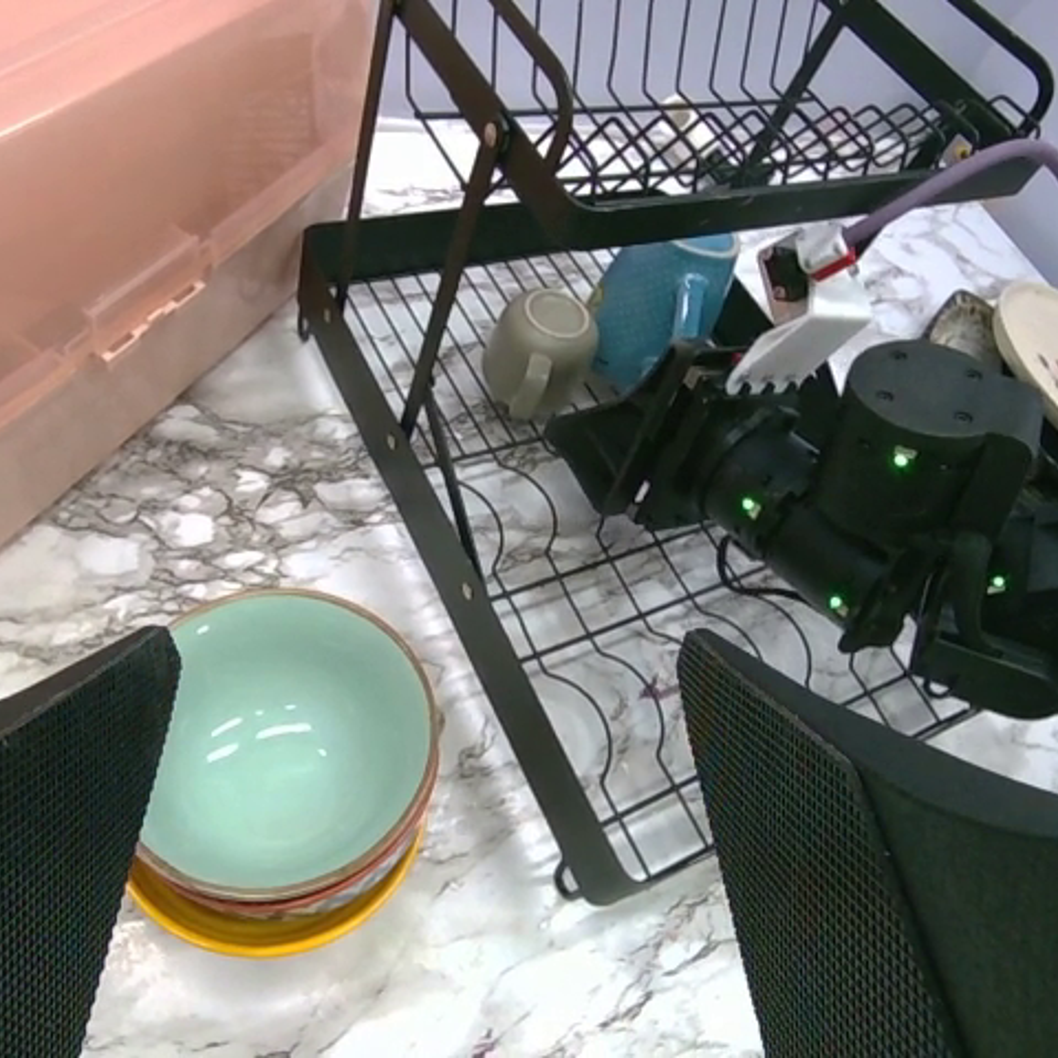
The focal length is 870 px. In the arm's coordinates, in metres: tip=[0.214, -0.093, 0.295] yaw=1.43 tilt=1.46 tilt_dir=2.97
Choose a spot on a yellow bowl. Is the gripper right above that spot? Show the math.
Yellow bowl: at (272, 931)
Spot straight below the gripper: (341, 865)
Offset right in the image ~ -0.019 m
Offset up in the image ~ -0.014 m
Image right, in the arm's axes = (cos(yaw), sin(yaw)) = (cos(1.43), sin(1.43)) = (0.140, 0.990)
Image up, in the arm's axes = (-sin(yaw), cos(yaw)) = (-0.990, 0.140)
Move = offset right * image right + offset up * image up = -0.019 * (0.140, 0.990) + (-0.014) * (-0.990, 0.140) = (0.011, -0.021) m
Goal = tip + move = (0.214, -0.093) + (0.011, -0.021) = (0.225, -0.114) m
Distance to move = sqrt(0.011**2 + (-0.021)**2) = 0.024 m
Lined up (within 0.02 m)? 0.024 >= 0.02, so no
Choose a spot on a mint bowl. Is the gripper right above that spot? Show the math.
Mint bowl: at (294, 730)
Spot straight below the gripper: (341, 865)
Offset right in the image ~ -0.019 m
Offset up in the image ~ 0.057 m
Image right, in the arm's axes = (cos(yaw), sin(yaw)) = (cos(1.43), sin(1.43)) = (0.140, 0.990)
Image up, in the arm's axes = (-sin(yaw), cos(yaw)) = (-0.990, 0.140)
Move = offset right * image right + offset up * image up = -0.019 * (0.140, 0.990) + 0.057 * (-0.990, 0.140) = (-0.059, -0.011) m
Goal = tip + move = (0.214, -0.093) + (-0.059, -0.011) = (0.155, -0.104) m
Distance to move = sqrt((-0.059)**2 + (-0.011)**2) = 0.060 m
Lined up (within 0.02 m)? 0.060 >= 0.02, so no
